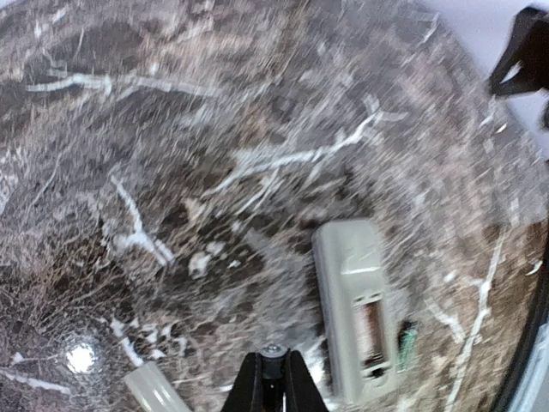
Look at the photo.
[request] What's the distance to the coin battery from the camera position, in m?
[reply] I don't see any coin battery in this image.
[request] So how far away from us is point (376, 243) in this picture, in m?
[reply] It's 0.198 m away.
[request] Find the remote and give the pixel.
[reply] (356, 310)
